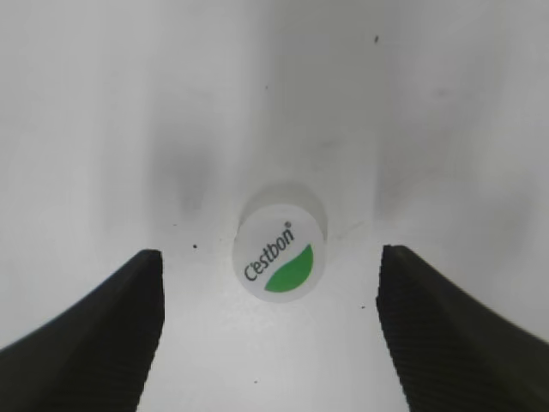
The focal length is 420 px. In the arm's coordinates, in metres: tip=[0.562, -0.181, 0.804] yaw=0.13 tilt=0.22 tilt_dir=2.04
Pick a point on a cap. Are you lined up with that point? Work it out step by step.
Cap: at (280, 252)
Spot straight below the gripper: (274, 260)
Error right in the picture ≈ 0.001 m
Error up in the picture ≈ 0.003 m
Picture right, in the arm's axes = (cos(yaw), sin(yaw)) = (cos(0.13), sin(0.13)) = (0.992, 0.130)
Picture up, in the arm's axes = (-sin(yaw), cos(yaw)) = (-0.130, 0.992)
Move = error right × picture right + error up × picture up = 0.001 × (0.992, 0.130) + 0.003 × (-0.130, 0.992) = (0.001, 0.003) m
New position = tip + move = (0.562, -0.181) + (0.001, 0.003) = (0.563, -0.178) m
Distance to move = √(0.001² + 0.003²) = 0.003 m
Lined up (within 0.02 m)? 0.003 < 0.02, so yes
